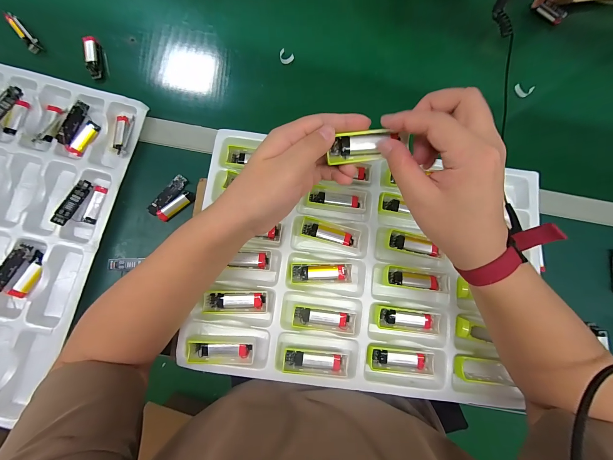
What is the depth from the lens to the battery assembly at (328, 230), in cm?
35.5
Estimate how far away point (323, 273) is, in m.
0.336
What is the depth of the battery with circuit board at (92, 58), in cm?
41.7
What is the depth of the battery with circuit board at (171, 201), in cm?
38.4
